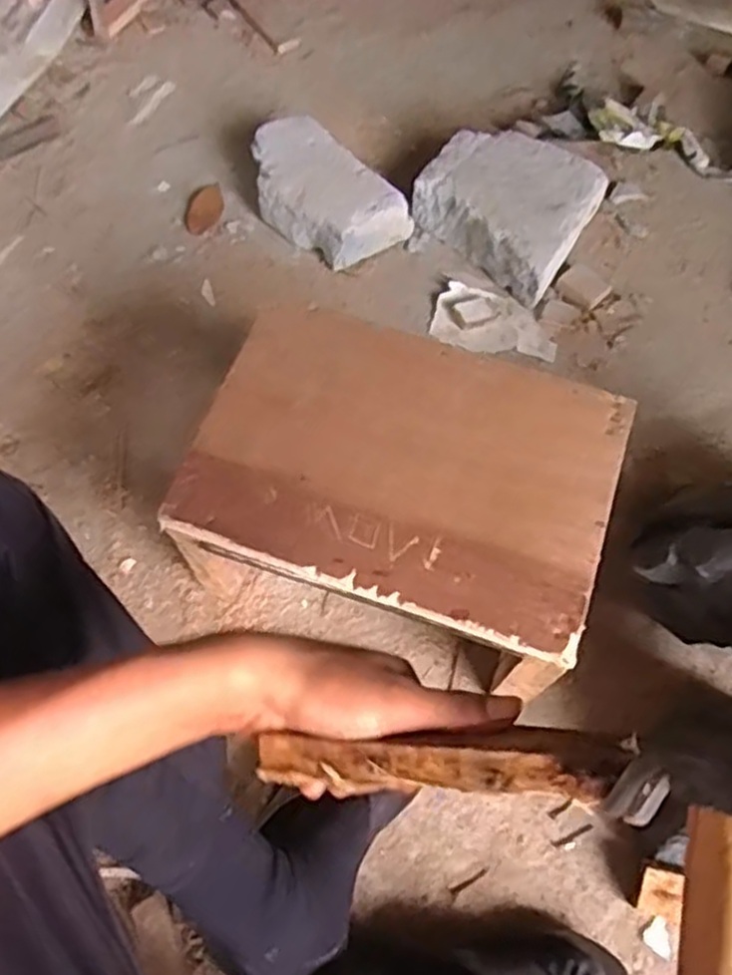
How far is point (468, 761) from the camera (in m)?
0.36
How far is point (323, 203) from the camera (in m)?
0.93
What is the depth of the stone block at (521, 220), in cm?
96.2
